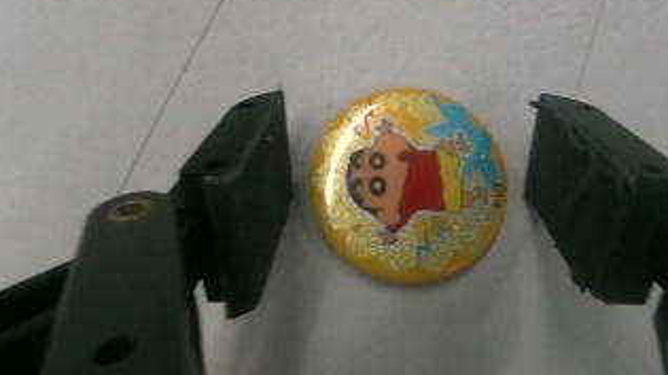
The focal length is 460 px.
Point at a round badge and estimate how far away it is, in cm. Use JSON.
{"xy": [408, 195], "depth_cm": 9.9}
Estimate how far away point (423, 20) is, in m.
0.12
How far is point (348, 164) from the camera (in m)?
0.10
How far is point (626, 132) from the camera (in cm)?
7.9
